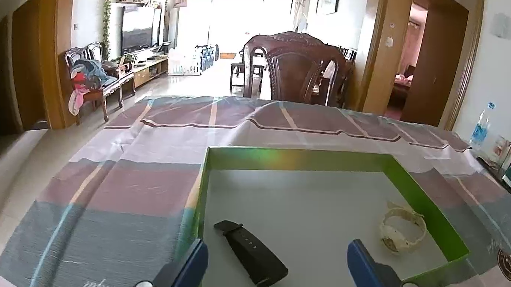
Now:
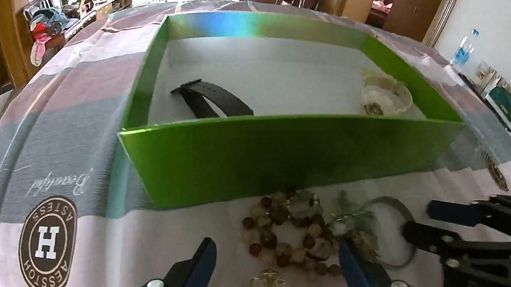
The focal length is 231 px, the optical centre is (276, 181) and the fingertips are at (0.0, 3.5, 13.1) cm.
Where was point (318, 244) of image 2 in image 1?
out of view
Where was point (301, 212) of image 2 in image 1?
out of view
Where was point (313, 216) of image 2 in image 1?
out of view
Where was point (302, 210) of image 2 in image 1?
out of view
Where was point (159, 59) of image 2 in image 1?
[205, 193]
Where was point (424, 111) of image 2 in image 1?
[436, 240]
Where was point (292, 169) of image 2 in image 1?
out of view
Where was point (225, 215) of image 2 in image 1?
out of view
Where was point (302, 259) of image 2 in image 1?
out of view
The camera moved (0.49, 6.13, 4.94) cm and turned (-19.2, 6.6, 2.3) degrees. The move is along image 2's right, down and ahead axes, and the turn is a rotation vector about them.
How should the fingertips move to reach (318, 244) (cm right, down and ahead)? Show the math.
Match in image 1: out of view, so can't triangulate
Depth ≈ 14.2 cm
Right of the camera ≈ 2.7 cm
Down from the camera ≈ 4.0 cm
Offset = (right, down, depth) − fingertips = (2.7, 4.0, 14.2) − (0.0, 3.5, 13.1) = (2.7, 0.5, 1.1) cm
Would closing now pinch that exact spot? maybe
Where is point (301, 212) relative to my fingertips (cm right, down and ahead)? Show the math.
Match in image 1: out of view, so can't triangulate
Depth ≈ 15.3 cm
Right of the camera = (x − centre x) × depth / focal length = (301 − 276) × 15.3 / 231 = 1.7 cm
Down from the camera = (y − centre y) × depth / focal length = (212 − 181) × 15.3 / 231 = 2.1 cm
Offset = (right, down, depth) − fingertips = (1.7, 2.1, 15.3) − (0.0, 3.5, 13.1) = (1.7, -1.4, 2.2) cm
Would closing now pinch that exact spot? no
